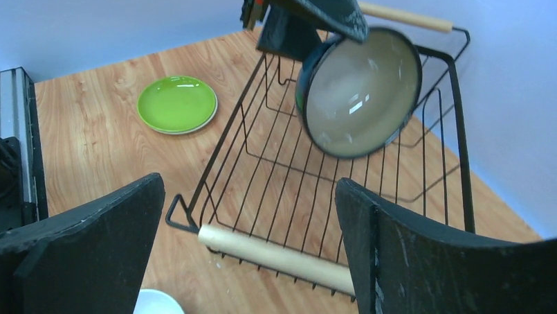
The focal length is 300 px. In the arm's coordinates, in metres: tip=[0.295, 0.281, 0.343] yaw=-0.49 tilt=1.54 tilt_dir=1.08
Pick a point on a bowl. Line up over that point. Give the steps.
Bowl: at (360, 78)
Going straight down, the gripper lands at: (242, 262)
Gap right in the image ≈ 0.110 m
Gap up in the image ≈ 0.161 m
Image right, in the arm's axes = (cos(yaw), sin(yaw)) = (cos(-0.49), sin(-0.49)) = (0.882, -0.471)
Image up, in the arm's axes = (-sin(yaw), cos(yaw)) = (0.471, 0.882)
Move = gap right * image right + gap up * image up = 0.110 * (0.882, -0.471) + 0.161 * (0.471, 0.882) = (0.173, 0.090) m
Goal = tip + move = (0.295, 0.281) + (0.173, 0.090) = (0.468, 0.371) m
Length of the move = sqrt(0.173^2 + 0.090^2) = 0.195 m
Already lined up (within 0.02 m)? 0.195 >= 0.02, so no
